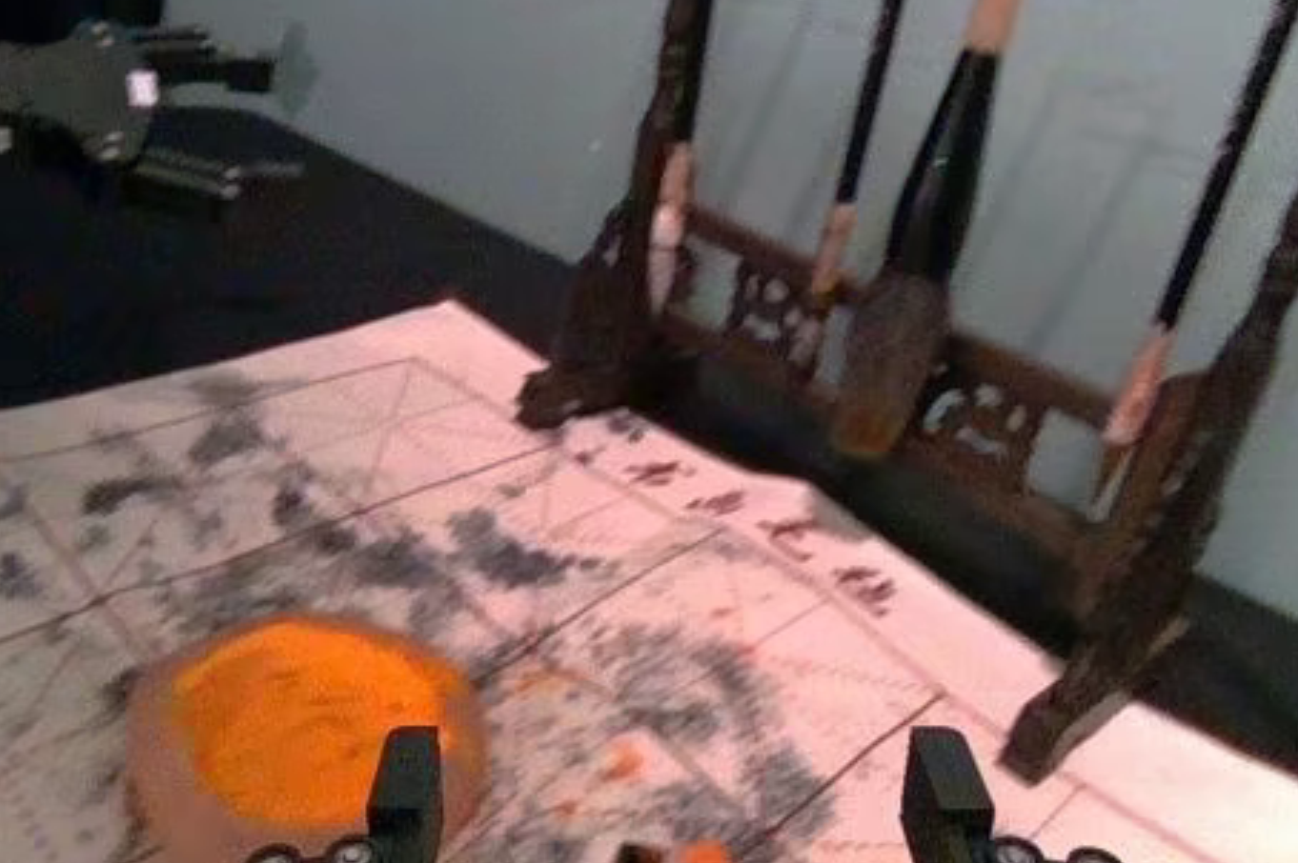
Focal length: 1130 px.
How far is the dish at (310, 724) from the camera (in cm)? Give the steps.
Real size ≈ 9.3 cm
Edges: (132, 794), (475, 694)
Size in the image = sqrt((475 - 132)^2 + (794 - 694)^2) = 357 px
Distance from the camera = focal length * real size / size in the image = 1130 * 9.3 / 357 = 29.4 cm
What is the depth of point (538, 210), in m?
0.70
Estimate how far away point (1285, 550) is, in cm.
43.9
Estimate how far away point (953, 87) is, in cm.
34.8
